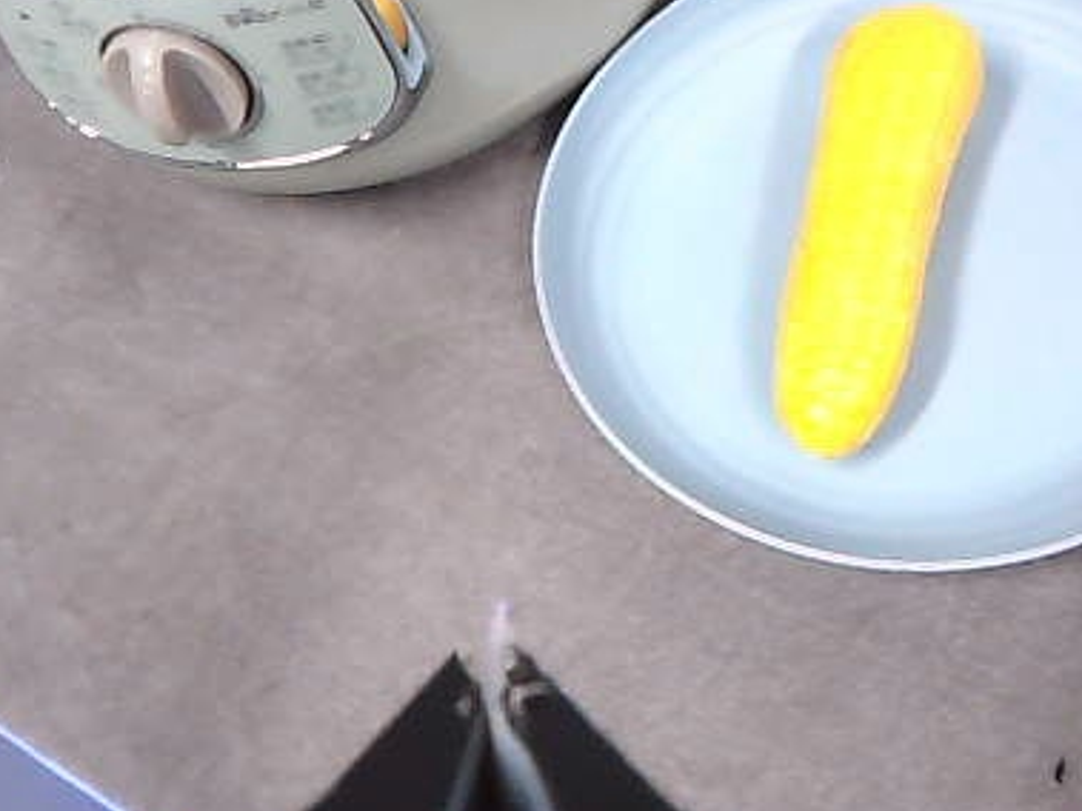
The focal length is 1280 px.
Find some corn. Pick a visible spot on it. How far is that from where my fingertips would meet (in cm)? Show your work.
Where the fingertips would meet: pixel (489, 681), depth ≈ 13.4 cm
Corn: pixel (903, 92), depth ≈ 34.7 cm
Ahead = object depth − fingertip depth = 34.7 − 13.4 = 21.3 cm
Right of the fingertips ≈ 11.1 cm
Down from the fingertips ≈ -11.7 cm
Straight-line distance = √(ahead² + right² + down²) = √(21.3² + 11.1² + (-11.7)²) = 26.7 cm
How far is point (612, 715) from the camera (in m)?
0.334
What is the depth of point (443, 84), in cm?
36.1
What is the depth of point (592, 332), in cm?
36.9
